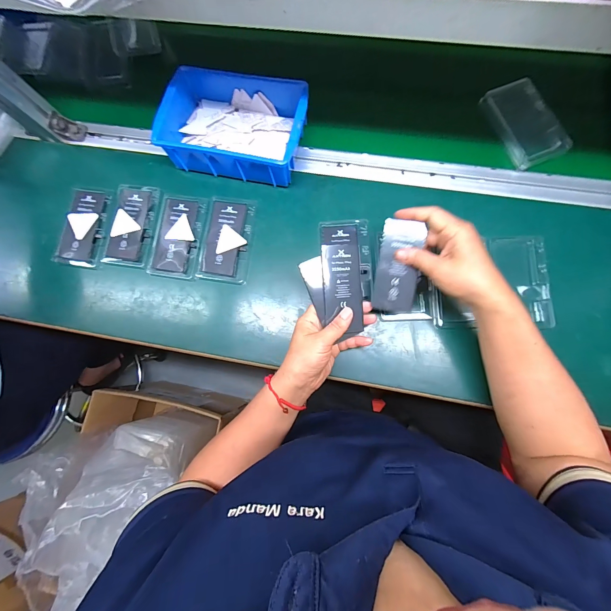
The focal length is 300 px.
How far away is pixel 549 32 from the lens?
0.272 metres

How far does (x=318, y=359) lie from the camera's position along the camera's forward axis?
0.347 m

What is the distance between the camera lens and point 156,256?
0.457m

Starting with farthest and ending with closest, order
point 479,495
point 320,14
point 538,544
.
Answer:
point 320,14, point 479,495, point 538,544

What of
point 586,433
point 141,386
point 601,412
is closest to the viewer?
point 586,433

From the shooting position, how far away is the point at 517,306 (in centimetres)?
31.9

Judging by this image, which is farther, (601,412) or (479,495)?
(601,412)

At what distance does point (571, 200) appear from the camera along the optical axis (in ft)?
1.438

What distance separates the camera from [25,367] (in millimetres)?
621

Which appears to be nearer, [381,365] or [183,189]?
[381,365]

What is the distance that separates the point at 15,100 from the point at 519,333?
27.72 inches

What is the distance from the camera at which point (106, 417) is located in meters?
0.825

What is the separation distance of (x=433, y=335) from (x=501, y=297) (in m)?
0.114

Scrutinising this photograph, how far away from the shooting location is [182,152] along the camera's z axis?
1.406 ft

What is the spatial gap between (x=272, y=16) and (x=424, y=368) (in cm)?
42.7

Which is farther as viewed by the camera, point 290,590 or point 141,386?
point 141,386

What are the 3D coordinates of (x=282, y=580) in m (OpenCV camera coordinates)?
(-0.012, 0.142, 0.157)

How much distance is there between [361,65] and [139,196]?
47.1 cm

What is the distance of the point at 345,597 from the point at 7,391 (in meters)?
0.757

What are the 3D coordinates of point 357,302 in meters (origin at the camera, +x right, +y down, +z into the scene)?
(0.066, -0.004, 0.384)

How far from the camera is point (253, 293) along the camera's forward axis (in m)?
0.443

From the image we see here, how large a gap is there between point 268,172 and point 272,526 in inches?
15.86

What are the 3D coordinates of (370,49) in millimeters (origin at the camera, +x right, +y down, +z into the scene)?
(119, -466, 552)
